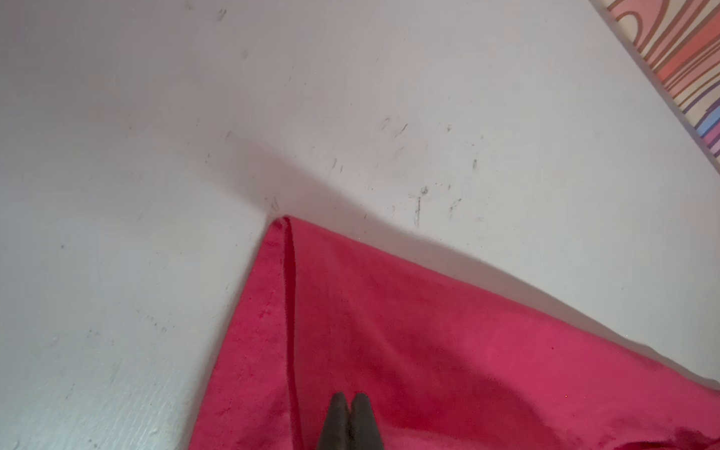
### When you look at this picture and think about how far things are from the camera, which would you say is nearer, the spot at pixel (25, 45) or the spot at pixel (718, 84)?
spot at pixel (25, 45)

### How far does the camera sit from the spot at pixel (223, 410) in inches? Roughly is fine.
6

### Where along the depth axis is the spot at pixel (638, 192), counting from the camera in inches? Roughly is fine.
12

### I'd like to know the distance between the spot at pixel (718, 84) and the spot at pixel (254, 350). I need it in inches. Roughly is fine.
18

